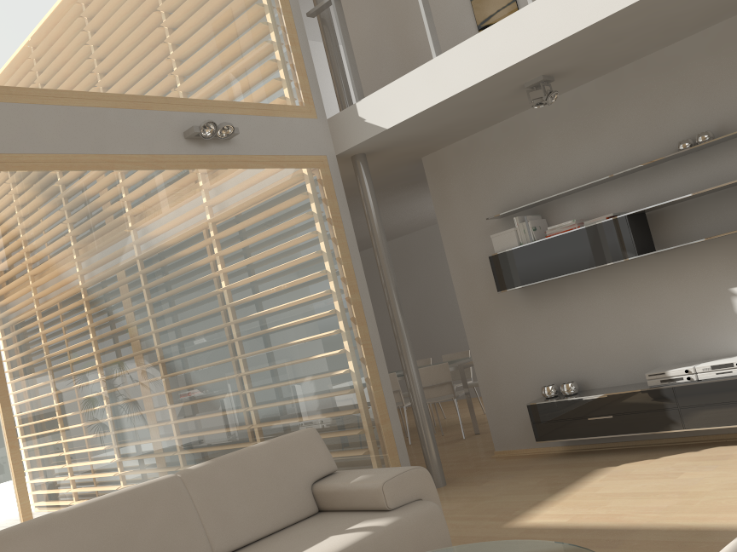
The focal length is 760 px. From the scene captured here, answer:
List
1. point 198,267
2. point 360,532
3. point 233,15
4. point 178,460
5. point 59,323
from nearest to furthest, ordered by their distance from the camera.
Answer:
point 360,532, point 59,323, point 178,460, point 198,267, point 233,15

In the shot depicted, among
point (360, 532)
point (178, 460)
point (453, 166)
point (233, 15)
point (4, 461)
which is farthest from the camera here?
point (453, 166)

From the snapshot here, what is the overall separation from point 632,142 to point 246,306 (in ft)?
9.69

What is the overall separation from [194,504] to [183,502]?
56 mm

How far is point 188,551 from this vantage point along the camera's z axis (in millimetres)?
3385

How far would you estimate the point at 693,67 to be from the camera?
16.5ft

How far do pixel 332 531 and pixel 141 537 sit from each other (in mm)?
842

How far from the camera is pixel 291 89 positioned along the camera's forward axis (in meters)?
5.77

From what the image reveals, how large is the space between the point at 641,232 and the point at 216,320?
2960 mm

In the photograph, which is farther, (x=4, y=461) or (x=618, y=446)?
(x=618, y=446)

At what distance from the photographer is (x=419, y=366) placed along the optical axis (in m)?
9.51

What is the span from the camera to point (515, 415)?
635 cm

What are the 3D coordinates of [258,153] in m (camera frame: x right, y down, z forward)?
(-0.79, -0.88, 5.40)

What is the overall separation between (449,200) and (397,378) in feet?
9.42

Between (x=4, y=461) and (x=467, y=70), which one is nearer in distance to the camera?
(x=4, y=461)

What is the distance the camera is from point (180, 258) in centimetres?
478

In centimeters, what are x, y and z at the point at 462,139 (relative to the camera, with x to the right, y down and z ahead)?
(80, -116, 642)

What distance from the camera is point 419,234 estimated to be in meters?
11.9

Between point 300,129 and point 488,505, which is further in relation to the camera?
point 300,129

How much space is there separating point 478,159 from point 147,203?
287cm

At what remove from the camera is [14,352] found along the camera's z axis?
3.97m

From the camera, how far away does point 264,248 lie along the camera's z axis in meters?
5.26

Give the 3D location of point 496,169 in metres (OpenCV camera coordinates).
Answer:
(1.06, -0.88, 6.21)
